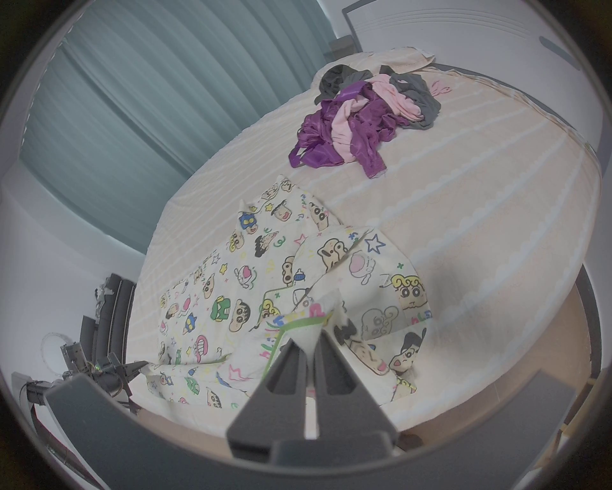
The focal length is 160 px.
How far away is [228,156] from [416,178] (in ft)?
2.952

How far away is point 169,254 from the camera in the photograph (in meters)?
0.560

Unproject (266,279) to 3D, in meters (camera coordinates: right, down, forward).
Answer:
(-0.061, 0.054, 0.255)

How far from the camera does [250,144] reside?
2.296 feet

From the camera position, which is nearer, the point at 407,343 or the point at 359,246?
the point at 407,343

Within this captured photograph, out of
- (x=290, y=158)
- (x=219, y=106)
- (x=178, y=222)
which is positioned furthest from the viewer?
(x=219, y=106)

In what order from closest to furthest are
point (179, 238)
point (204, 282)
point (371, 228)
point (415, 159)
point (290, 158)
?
point (371, 228) < point (415, 159) < point (204, 282) < point (290, 158) < point (179, 238)

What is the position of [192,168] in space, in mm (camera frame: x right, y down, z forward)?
(-1077, -724, 1292)

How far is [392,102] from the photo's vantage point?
27.2cm

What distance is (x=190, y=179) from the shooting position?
3.478 ft

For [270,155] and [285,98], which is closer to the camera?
[270,155]

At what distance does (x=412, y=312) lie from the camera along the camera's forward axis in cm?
14.9

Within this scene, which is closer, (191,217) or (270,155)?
(270,155)

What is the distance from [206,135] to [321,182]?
1443 mm

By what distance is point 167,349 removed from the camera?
0.971ft

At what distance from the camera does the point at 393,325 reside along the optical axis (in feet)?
0.490

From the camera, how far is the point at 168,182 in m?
1.291

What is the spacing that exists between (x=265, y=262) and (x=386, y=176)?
0.255 meters

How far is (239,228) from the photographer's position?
0.332 m

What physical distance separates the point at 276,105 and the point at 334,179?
1.342 meters

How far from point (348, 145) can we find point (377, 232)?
0.640 ft

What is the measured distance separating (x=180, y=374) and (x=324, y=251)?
0.348m

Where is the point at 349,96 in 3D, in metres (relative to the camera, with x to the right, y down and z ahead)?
(0.102, -0.341, 0.292)
